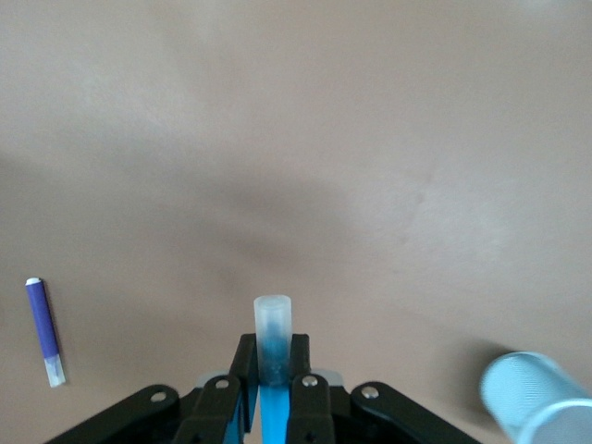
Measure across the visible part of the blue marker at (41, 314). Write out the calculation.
Physical size ≈ 13.4 cm
Edge pixels: (32, 277), (58, 385)
Apparent size = √((58 - 32)² + (385 - 277)²) = 111 px
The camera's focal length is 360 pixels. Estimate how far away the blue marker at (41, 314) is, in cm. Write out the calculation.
Depth = focal length × physical size / apparent size = 360 × 13.4 / 111 = 43.5 cm
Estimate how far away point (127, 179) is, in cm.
40.7
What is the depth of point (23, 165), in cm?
42.1
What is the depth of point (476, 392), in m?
0.374
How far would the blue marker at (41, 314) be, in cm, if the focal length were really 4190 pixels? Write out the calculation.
Depth = focal length × physical size / apparent size = 4190 × 13.4 / 111 = 505.8 cm
